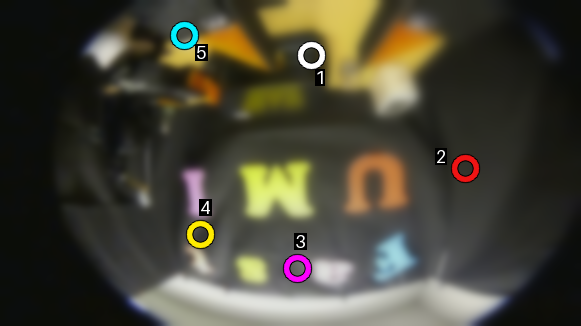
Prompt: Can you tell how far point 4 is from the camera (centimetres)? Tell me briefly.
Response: Roughly 87.4 cm from the viewpoint.

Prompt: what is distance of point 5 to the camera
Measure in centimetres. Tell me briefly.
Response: Roughly 6.1 cm from the viewpoint.

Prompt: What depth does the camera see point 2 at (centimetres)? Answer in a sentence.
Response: Its depth is about 49.2 cm.

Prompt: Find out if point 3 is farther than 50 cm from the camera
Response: Yes.

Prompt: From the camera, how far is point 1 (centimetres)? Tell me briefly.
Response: Somewhere near 40.7 cm.

